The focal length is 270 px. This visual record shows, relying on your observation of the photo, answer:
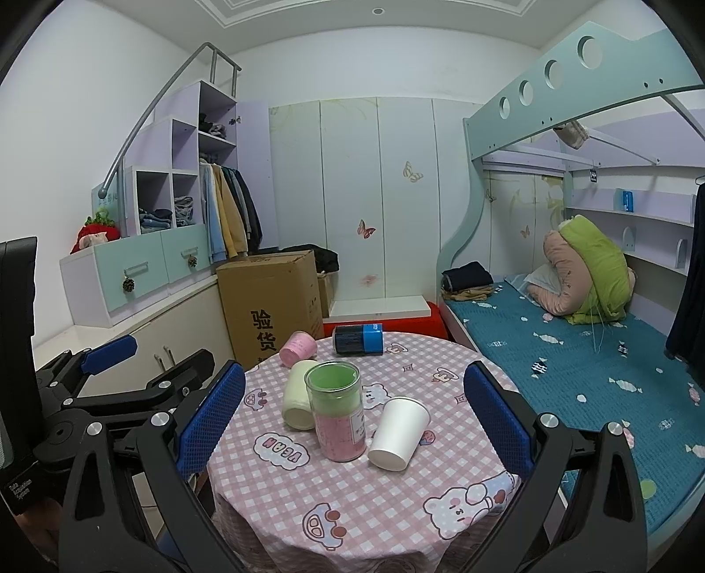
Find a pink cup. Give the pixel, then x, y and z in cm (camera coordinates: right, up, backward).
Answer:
(298, 348), at (-11.4, -13.4, -57.0)

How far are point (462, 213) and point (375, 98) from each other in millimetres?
1030

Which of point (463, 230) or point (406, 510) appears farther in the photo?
point (463, 230)

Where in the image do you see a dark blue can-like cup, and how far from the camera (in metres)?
(358, 340), 0.595 metres

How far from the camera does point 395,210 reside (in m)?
1.80

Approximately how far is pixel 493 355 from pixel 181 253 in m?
1.48

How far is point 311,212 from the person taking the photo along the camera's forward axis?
6.008 ft

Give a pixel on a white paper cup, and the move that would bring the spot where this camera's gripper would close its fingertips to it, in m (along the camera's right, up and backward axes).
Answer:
[399, 434], offset (0.059, -0.150, -0.174)

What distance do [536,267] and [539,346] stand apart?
110.5 centimetres

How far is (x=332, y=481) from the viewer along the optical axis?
0.29 m

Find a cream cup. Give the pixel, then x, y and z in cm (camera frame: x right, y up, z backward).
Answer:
(298, 401), at (-7.8, -17.0, -37.2)

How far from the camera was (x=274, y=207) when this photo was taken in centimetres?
177.5

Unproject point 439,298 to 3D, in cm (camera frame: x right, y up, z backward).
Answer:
(62.5, -8.2, -188.4)

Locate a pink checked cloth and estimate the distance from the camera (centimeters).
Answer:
(397, 494), 26.0 centimeters

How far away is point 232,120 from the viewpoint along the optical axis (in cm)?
156.3

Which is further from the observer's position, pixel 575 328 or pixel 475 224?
pixel 475 224

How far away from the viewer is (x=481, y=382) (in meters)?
0.09

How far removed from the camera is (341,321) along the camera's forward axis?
1672 mm

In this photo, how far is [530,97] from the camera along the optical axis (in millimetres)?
821

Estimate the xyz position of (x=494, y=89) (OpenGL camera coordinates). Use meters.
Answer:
(1.100, 1.525, -1.470)

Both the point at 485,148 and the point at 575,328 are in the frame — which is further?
the point at 485,148

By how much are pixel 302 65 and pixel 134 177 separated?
152.1 centimetres
